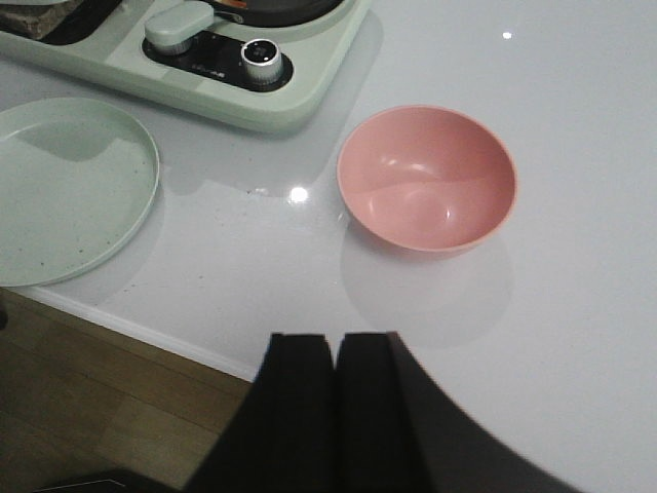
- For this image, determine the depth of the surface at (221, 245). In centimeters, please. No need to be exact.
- 41 centimetres
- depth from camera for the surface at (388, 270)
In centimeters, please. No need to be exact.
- 40 centimetres
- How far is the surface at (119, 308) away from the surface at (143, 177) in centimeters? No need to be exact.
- 12 centimetres
